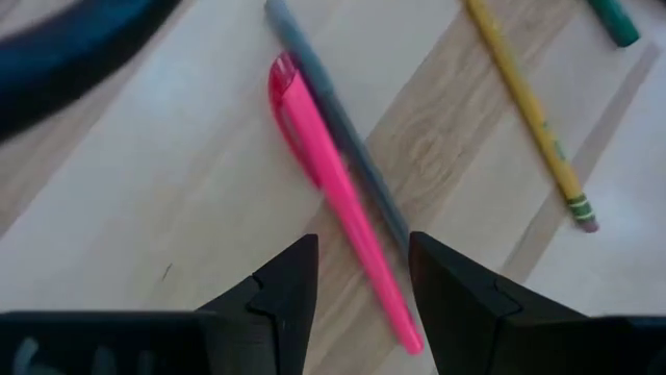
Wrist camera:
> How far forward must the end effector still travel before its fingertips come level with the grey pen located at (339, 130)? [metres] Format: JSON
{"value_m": 0.045}
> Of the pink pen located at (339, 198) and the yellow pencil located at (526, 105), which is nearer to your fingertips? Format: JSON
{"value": "pink pen"}
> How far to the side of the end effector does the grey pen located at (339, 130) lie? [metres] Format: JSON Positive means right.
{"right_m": -0.008}
